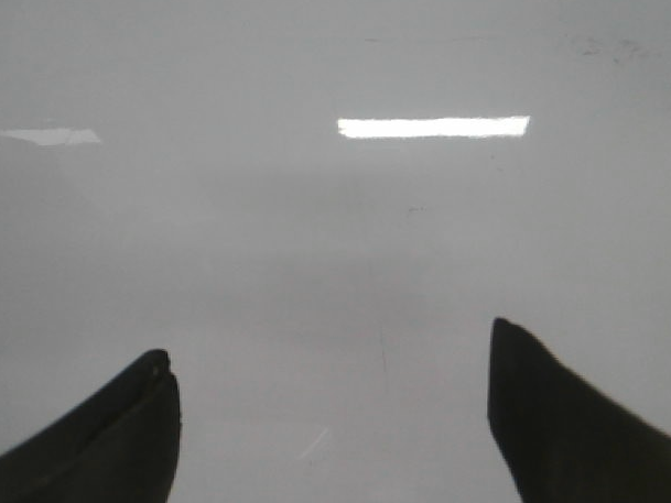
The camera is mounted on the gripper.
More than 9 inches between the camera and the whiteboard @ (331, 239)?
yes
How distant is the whiteboard @ (331, 239) from pixel (536, 346)? Tell me briefly.
My estimate is 9.2 inches.
How far is pixel (251, 315) from me, looking through this camera? Tell me briefly.
It's roughly 13.9 inches from the lens.
Pixel (536, 346) is how far from the camera? Tell me briefly.
The camera is 4.3 inches from pixel (536, 346).
